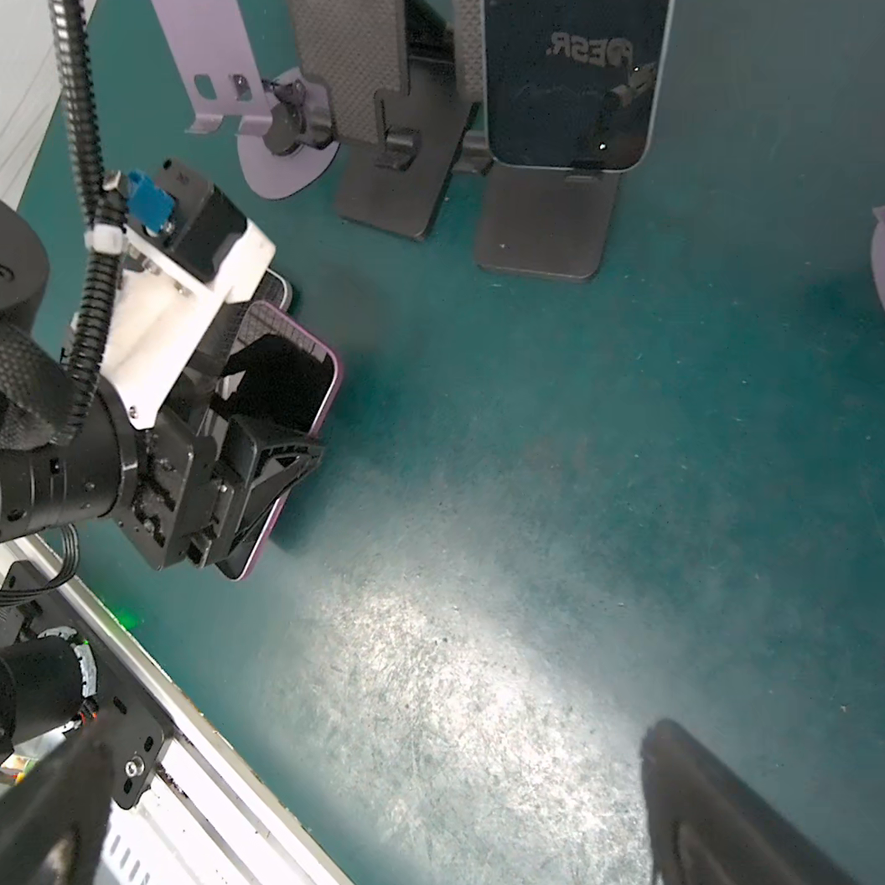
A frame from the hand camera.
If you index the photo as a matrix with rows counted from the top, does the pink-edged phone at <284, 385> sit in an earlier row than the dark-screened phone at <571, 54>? No.
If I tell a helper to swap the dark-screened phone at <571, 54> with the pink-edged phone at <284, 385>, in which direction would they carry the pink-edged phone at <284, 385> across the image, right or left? Right.
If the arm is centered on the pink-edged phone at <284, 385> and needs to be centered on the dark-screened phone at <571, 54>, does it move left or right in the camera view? Right.
